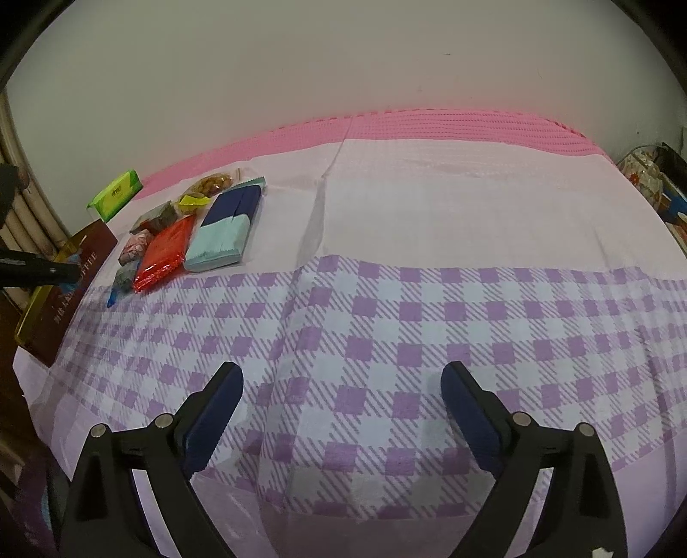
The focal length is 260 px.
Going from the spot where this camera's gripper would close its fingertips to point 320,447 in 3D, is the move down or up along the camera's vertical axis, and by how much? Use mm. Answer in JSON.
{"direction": "down", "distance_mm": 26}

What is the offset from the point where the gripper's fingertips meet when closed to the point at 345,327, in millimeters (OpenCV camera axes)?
(0, -19, 2)

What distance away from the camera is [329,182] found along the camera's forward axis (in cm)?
24.3

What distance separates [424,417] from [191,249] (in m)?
0.209

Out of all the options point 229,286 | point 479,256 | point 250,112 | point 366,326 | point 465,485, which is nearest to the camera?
point 465,485

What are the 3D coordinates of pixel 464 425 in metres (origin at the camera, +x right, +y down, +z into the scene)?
(0.045, 0.049, 0.081)

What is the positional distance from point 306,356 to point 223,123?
54.2 centimetres

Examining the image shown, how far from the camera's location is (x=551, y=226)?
164 mm

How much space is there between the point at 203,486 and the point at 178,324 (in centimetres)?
11.3

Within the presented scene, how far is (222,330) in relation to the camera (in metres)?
0.152

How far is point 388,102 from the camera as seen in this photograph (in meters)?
0.386

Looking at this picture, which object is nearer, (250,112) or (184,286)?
(184,286)

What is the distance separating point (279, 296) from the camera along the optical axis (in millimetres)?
162

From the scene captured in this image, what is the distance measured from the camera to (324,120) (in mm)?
412

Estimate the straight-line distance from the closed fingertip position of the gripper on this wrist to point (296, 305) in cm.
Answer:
4.3

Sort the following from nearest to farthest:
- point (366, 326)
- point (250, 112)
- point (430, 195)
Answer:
point (366, 326) < point (430, 195) < point (250, 112)

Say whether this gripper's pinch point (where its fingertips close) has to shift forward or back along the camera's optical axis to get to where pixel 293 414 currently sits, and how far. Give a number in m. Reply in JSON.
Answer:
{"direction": "back", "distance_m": 0.027}

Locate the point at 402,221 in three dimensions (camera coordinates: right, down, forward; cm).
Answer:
(4.4, -5.2, 18.8)

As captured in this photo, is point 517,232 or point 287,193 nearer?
point 517,232

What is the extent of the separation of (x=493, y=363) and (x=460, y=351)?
0.062 ft

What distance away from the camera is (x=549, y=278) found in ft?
0.441

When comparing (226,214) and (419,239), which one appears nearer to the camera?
(419,239)

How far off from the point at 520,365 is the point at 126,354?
264mm

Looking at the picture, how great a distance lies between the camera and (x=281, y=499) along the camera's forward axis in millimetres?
79

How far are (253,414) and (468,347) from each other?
112mm

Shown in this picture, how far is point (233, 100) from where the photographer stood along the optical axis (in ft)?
1.279

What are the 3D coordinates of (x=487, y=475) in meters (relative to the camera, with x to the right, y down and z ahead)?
(0.061, 0.077, 0.078)
